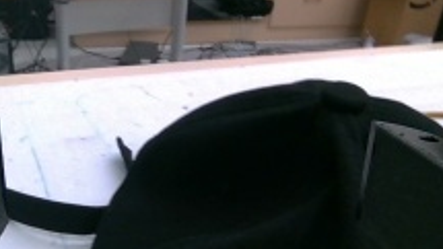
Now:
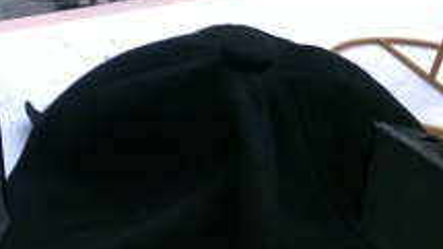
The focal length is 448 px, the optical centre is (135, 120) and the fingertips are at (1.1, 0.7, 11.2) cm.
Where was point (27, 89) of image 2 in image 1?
[115, 128]
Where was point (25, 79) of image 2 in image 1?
[113, 119]
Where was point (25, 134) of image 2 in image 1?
[119, 166]
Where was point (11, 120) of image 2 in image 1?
[101, 153]
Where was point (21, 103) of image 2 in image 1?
[112, 139]
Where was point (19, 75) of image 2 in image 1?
[107, 115]
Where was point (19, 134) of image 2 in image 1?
[112, 166]
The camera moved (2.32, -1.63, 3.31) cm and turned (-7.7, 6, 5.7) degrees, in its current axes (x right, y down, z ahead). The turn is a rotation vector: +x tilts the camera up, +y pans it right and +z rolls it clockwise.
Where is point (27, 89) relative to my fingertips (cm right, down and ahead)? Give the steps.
Match in image 1: (115, 128)
Lens distortion: small
With the camera's turn undone = (115, 128) rotated by (7.7, -6, -5.7) degrees = (65, 72)
Shift in x = 65 - 27 = 38 px
Pixels from centre = 65 - 135 = -70 px
Depth = (focal length · move right - pixels from centre · move ahead) / shift = (448 · 2.32 - (-70) · 3.31) / 38 = (1039.36 - (-231.7)) / 38 = 1271.06 / 38 = 33.4 cm
Right of the camera = (x - centre x) · depth / focal length = (27 - 135) · 33.4 / 448 = -8.1 cm
Down from the camera = (y - centre y) · depth / focal length = (89 - 120) · 33.4 / 448 = -2.3 cm
From the fingertips = (right, down, depth) - fingertips = (-8.1, -2.3, 33.4) - (1.1, 0.7, 11.2) = (-9.2, -3.0, 22.2) cm
Is that point where the fingertips would close? no
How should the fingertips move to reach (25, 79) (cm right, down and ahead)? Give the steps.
Match in image 1: (113, 119)
Lens distortion: small
With the camera's turn undone = (113, 119) rotated by (7.7, -6, -5.7) degrees = (62, 63)
Shift in x = 62 - 25 = 37 px
Pixels from centre = 62 - 135 = -73 px
Depth = (focal length · move right - pixels from centre · move ahead) / shift = (448 · 2.32 - (-73) · 3.31) / 37 = (1039.36 - (-241.63)) / 37 = 1280.99 / 37 = 34.6 cm
Right of the camera = (x - centre x) · depth / focal length = (25 - 135) · 34.6 / 448 = -8.5 cm
Down from the camera = (y - centre y) · depth / focal length = (79 - 120) · 34.6 / 448 = -3.2 cm
From the fingertips = (right, down, depth) - fingertips = (-8.5, -3.2, 34.6) - (1.1, 0.7, 11.2) = (-9.6, -3.9, 23.4) cm
Is that point where the fingertips would close? no
